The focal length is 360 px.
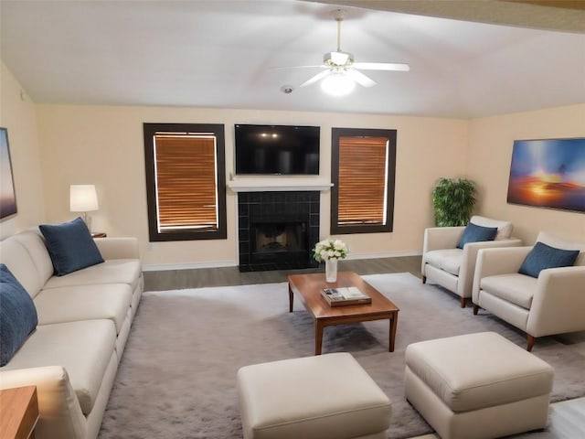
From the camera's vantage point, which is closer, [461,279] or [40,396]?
[40,396]

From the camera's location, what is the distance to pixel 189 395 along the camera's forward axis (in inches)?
97.1

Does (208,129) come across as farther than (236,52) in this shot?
Yes

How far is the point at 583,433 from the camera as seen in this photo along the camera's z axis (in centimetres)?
215

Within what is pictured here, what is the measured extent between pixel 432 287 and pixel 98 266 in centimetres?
386

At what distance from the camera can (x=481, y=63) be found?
157 inches

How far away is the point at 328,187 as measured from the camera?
5523 mm

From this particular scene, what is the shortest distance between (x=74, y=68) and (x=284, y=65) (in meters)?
2.25

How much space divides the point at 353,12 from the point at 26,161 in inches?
156

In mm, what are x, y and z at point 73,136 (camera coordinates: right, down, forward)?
(-2864, -1082, 4770)

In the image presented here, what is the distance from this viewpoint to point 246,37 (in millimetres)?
3469

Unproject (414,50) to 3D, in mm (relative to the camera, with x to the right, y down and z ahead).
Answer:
(1272, -1758, 3801)

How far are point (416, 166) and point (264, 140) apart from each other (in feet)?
8.30

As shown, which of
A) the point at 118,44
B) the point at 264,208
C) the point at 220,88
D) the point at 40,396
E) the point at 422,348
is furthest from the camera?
the point at 264,208

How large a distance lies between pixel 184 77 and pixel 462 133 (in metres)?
4.45

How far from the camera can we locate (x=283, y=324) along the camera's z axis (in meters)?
3.54

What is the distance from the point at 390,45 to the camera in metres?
3.69

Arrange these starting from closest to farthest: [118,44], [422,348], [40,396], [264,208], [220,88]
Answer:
[40,396] → [422,348] → [118,44] → [220,88] → [264,208]

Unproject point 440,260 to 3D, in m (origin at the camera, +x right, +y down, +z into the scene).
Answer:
(1.76, 0.49, 4.35)

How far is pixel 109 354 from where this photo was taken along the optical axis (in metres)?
2.34

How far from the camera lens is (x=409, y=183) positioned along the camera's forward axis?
595 cm

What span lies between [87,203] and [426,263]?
4.26 meters

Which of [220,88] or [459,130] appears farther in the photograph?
[459,130]
